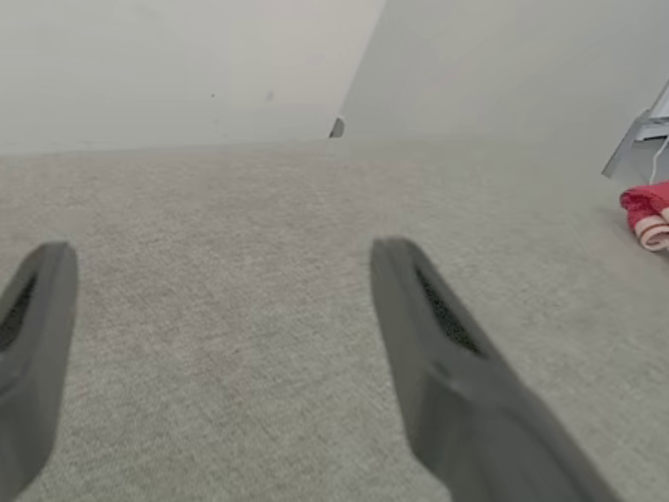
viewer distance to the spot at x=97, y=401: 19.5 cm
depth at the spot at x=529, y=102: 105.8 cm
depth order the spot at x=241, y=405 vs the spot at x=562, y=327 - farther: the spot at x=562, y=327
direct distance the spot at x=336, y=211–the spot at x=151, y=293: 12.3 cm
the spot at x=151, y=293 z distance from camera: 24.1 cm
